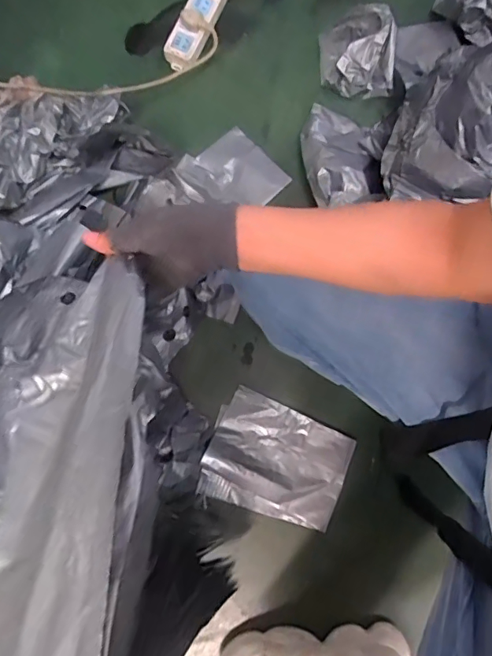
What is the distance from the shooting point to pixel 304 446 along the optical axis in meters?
0.805

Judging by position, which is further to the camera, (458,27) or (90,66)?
(90,66)

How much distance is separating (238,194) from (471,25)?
52.5 centimetres

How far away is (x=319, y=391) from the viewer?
81.1cm

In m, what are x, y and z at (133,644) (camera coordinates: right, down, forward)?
(-0.084, 0.240, 0.408)

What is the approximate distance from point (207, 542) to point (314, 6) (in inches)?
39.39

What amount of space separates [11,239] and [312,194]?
1.540 ft

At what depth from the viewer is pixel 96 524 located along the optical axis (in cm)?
35.6

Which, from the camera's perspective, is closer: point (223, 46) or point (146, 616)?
point (146, 616)

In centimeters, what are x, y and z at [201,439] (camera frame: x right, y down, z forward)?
(-6.5, 16.8, 78.1)

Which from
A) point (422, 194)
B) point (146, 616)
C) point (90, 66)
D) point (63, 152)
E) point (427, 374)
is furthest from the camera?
point (90, 66)

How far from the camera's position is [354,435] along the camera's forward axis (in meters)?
0.804

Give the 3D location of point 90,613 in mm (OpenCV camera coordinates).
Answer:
(-95, 177, 335)

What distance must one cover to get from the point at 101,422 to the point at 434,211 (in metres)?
0.318

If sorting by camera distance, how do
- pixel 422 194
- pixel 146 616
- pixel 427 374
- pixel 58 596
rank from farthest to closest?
pixel 422 194
pixel 427 374
pixel 146 616
pixel 58 596

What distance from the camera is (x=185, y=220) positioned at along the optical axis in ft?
1.472

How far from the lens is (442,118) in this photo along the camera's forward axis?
2.243ft

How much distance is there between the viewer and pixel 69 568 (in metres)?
0.355

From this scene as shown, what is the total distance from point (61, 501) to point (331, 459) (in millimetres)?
505

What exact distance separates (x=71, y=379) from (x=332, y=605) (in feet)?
1.905

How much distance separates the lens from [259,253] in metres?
0.438

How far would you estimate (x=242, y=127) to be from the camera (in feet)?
2.890

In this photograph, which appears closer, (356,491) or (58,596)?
(58,596)
